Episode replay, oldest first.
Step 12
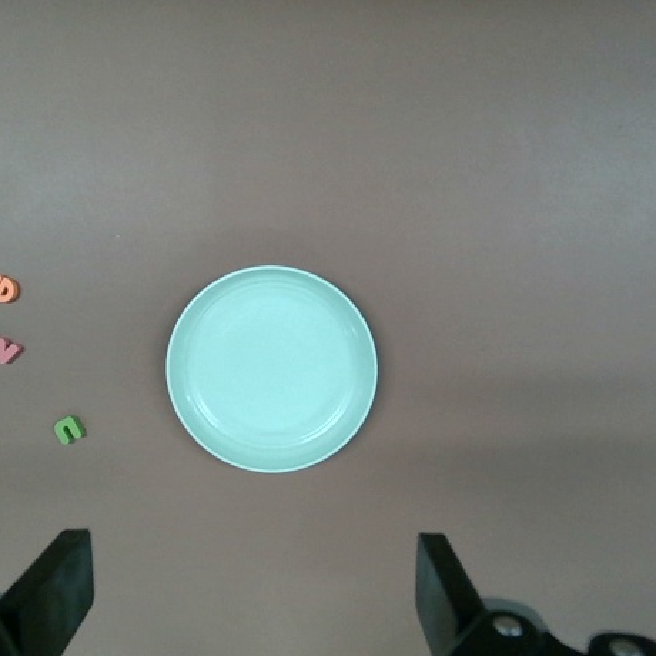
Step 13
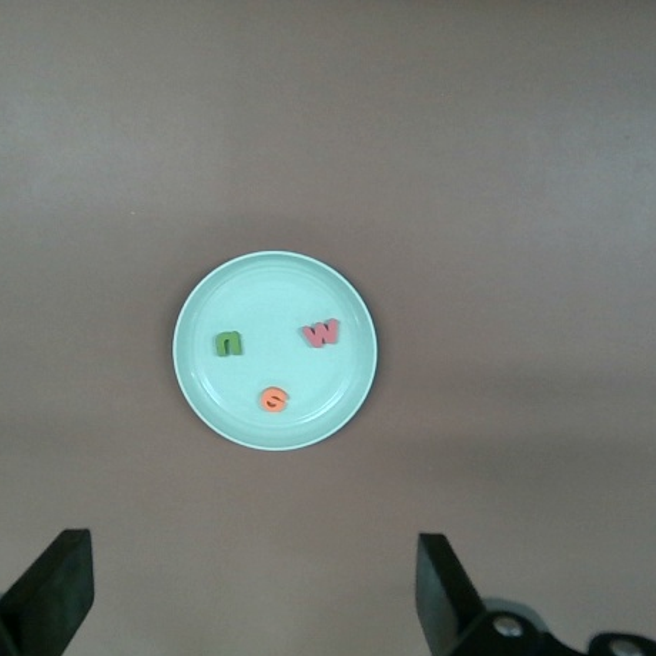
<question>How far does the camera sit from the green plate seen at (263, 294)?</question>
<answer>545 mm</answer>
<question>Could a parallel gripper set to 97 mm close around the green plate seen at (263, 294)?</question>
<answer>Nope</answer>
